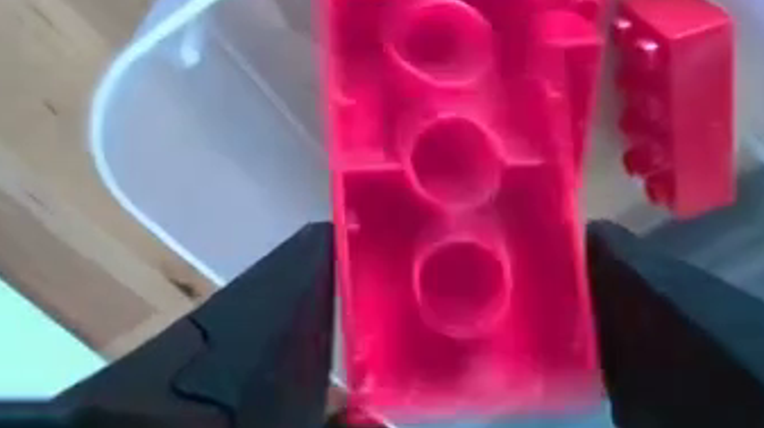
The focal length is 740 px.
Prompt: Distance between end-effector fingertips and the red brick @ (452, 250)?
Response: about 0.8 centimeters

